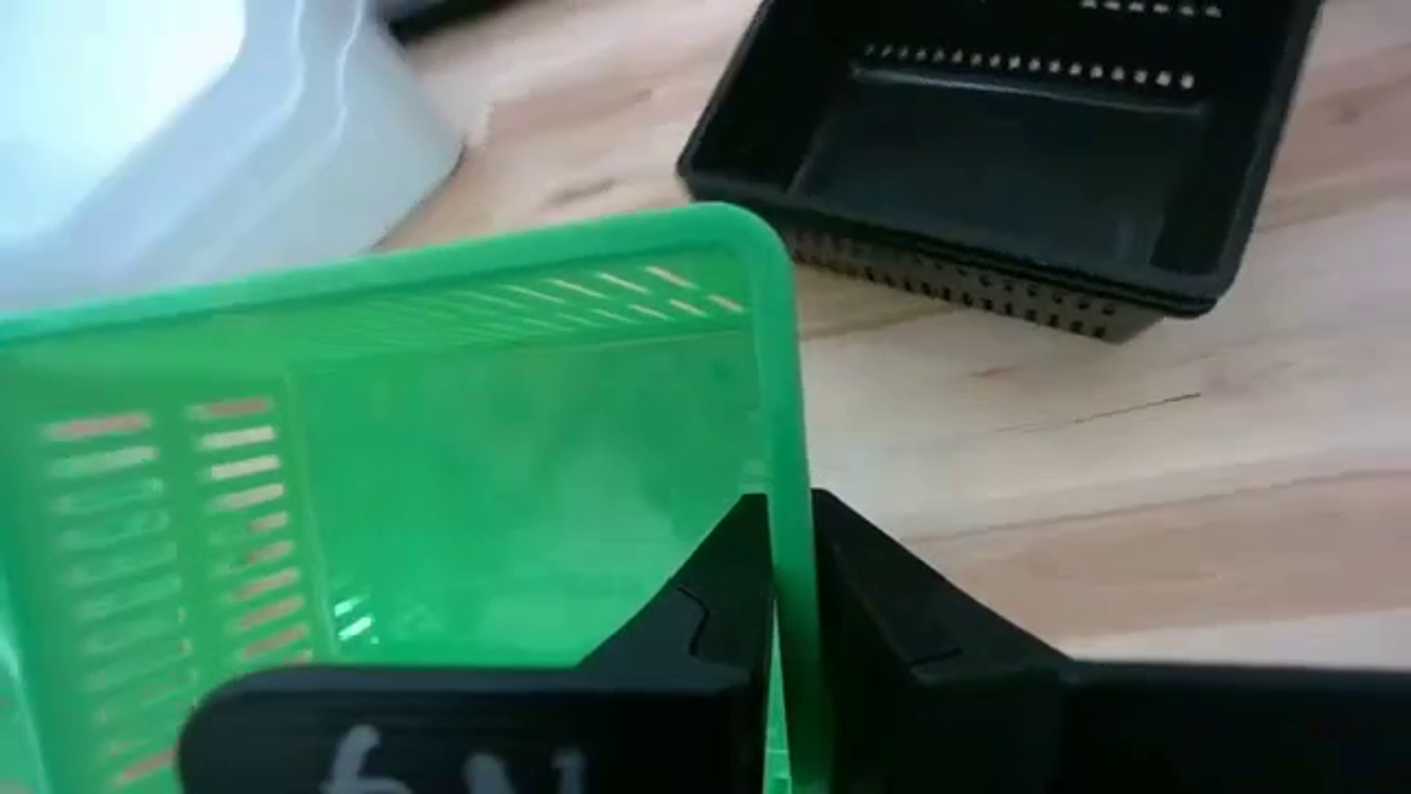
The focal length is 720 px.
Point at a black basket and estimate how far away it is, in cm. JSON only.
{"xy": [997, 153], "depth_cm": 27.5}
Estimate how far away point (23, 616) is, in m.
0.14
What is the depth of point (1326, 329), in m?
0.22
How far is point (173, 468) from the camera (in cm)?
16.3
